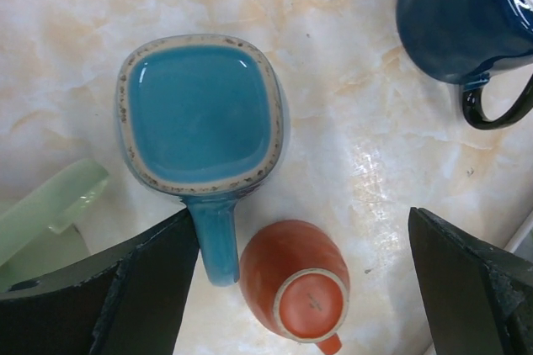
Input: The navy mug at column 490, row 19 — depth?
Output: approx. 173 mm
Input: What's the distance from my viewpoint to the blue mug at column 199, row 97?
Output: approx. 115 mm
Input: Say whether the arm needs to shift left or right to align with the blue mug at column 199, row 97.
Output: left
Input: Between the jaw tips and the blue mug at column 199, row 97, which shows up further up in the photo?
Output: the blue mug at column 199, row 97
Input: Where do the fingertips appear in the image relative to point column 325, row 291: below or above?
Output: above
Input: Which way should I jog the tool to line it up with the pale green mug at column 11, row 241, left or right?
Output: left
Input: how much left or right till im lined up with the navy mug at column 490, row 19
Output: 89 mm right
